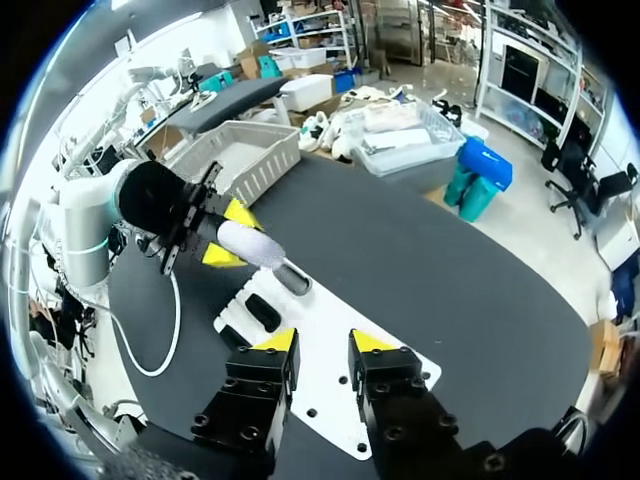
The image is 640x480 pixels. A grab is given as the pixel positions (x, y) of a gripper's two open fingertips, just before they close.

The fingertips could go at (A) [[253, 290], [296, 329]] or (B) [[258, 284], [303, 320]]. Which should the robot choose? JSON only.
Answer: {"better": "A", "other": "slips"}

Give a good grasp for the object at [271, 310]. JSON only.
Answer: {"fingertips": [[256, 327], [279, 302]]}

